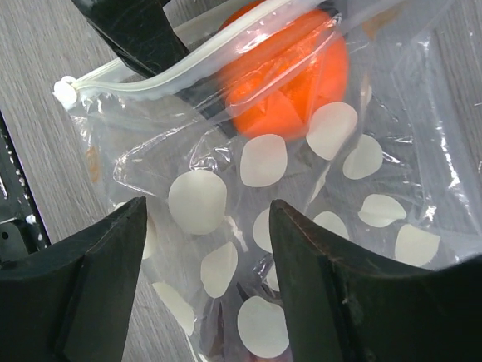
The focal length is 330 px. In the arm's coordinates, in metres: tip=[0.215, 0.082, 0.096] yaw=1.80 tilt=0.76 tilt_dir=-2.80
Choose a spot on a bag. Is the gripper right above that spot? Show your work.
Bag: at (314, 104)
Where the gripper would land: (207, 203)
Gap right in the image ~ 0.051 m
Gap up in the image ~ 0.047 m
Image right, in the arm's axes = (cos(yaw), sin(yaw)) = (cos(1.80), sin(1.80)) = (-0.227, 0.974)
Image up, in the arm's axes = (-sin(yaw), cos(yaw)) = (-0.974, -0.227)
Move = gap right * image right + gap up * image up = 0.051 * (-0.227, 0.974) + 0.047 * (-0.974, -0.227) = (-0.057, 0.039) m
Goal = tip + move = (0.215, 0.082) + (-0.057, 0.039) = (0.158, 0.121) m
Distance to move = sqrt((-0.057)**2 + 0.039**2) = 0.069 m
Lined up (within 0.02 m)? 0.069 >= 0.02, so no
